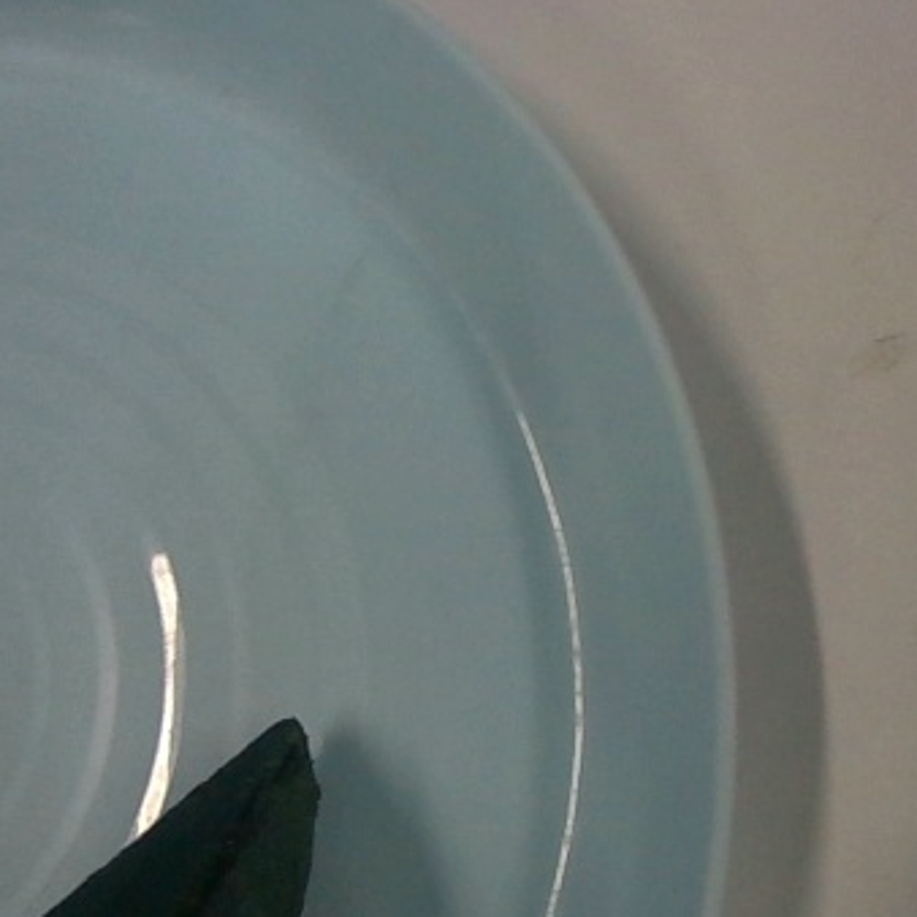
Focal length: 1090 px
**Which side would I find the blue tray @ 71,467 on relative to my fingers, left or right?**
Left.

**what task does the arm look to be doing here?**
Can't tell for sure, maybe reaching over a plate

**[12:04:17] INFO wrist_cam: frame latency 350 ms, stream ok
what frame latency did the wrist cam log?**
350 ms

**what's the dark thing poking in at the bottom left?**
It looks like the tip of a dark green or black gripper finger.

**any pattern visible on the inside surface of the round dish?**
Yes, there are faint concentric rings with a couple of bright curved glare streaks.

